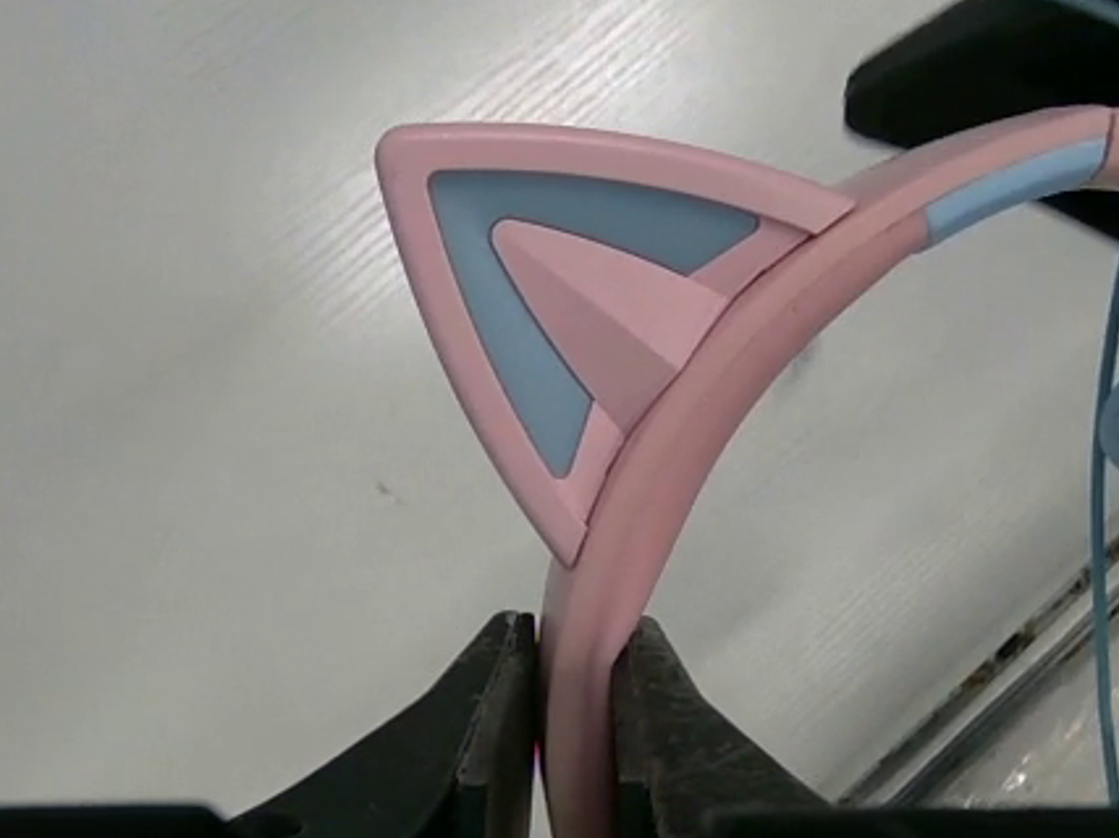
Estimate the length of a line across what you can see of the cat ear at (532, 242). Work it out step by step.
Real size ≈ 3.8 cm
Opposite edges: (392, 131), (685, 363)
Size in the image = √((685 − 392)² + (363 − 131)²) = 374 px
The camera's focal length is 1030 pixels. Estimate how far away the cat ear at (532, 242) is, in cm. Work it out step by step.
Distance = focal length × real size ÷ size in the image = 1030 × 3.8 ÷ 374 = 10.5 cm
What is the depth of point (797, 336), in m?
0.109
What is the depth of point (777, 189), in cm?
10.4
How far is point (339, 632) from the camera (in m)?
0.369
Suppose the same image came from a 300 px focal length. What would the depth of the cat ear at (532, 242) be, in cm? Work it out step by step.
Distance = focal length × real size ÷ size in the image = 300 × 3.8 ÷ 374 = 3.0 cm
